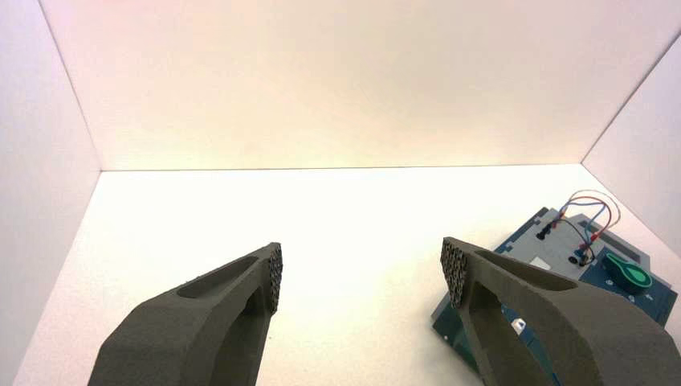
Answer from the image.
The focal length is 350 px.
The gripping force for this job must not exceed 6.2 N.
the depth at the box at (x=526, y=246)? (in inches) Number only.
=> 21.6
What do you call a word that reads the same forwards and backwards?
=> A palindrome
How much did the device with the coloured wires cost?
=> Can't tell from the photo
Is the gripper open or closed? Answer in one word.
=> Open
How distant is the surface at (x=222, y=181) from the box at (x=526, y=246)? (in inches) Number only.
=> 21.4
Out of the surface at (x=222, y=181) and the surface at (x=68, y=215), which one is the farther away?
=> surface at (x=222, y=181)
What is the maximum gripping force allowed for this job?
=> 6.2 N
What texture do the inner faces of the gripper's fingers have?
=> They have a bumpy, dotted texture.
